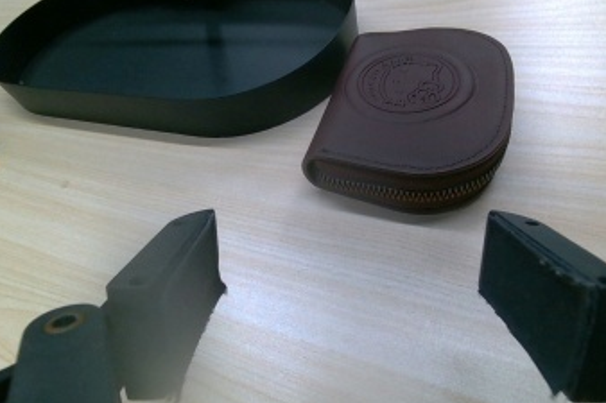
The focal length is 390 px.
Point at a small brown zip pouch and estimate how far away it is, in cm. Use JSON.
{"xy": [406, 151], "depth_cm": 16.3}
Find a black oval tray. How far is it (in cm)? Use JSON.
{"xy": [205, 65], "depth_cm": 27.6}
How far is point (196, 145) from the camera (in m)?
0.23
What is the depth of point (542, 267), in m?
0.07
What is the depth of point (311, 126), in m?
0.22
